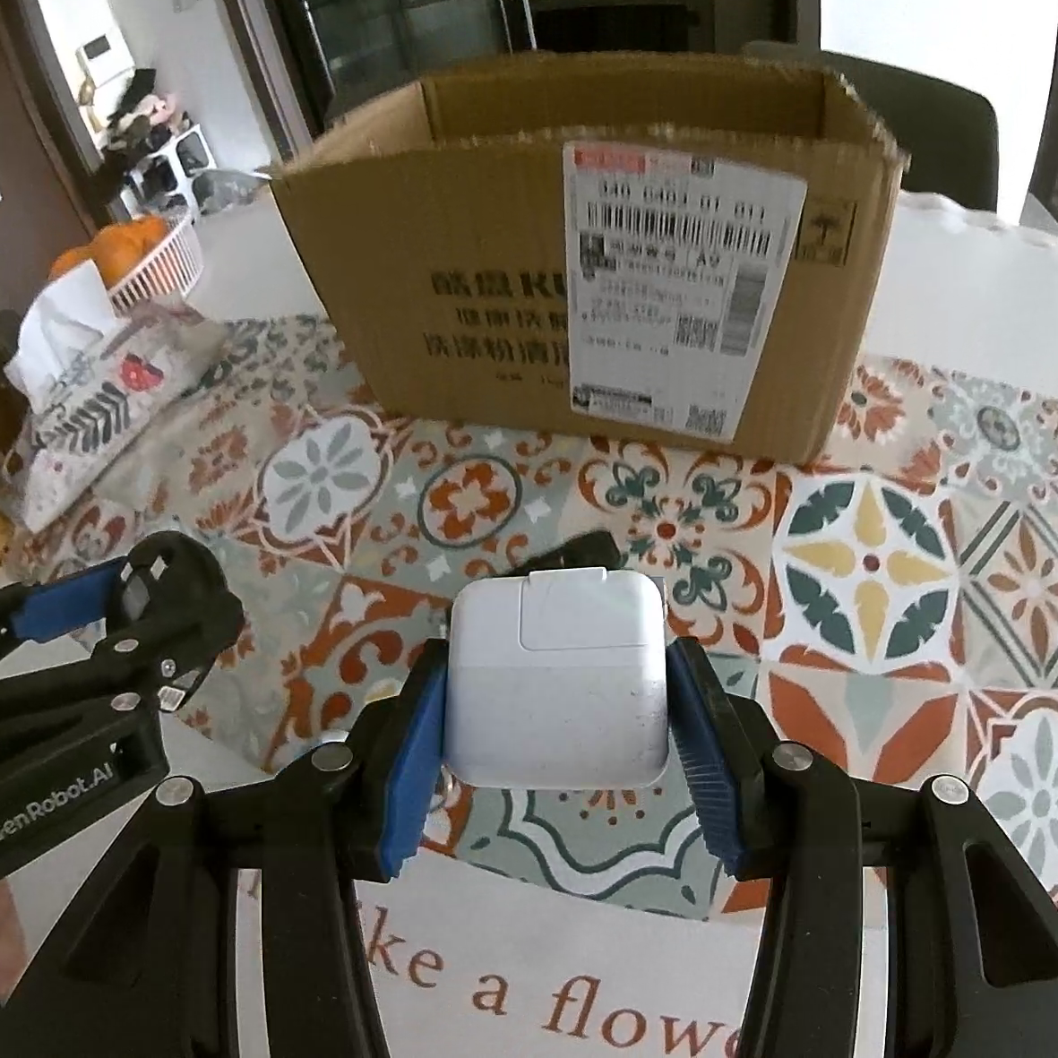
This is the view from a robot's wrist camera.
[request] Is it a mistake to think the white charger is larger in real life than the cardboard box at (x=425, y=214)?
[reply] yes
[request] If someone claimed the cardboard box at (x=425, y=214) is larger than the white charger, would they be in error?
[reply] no
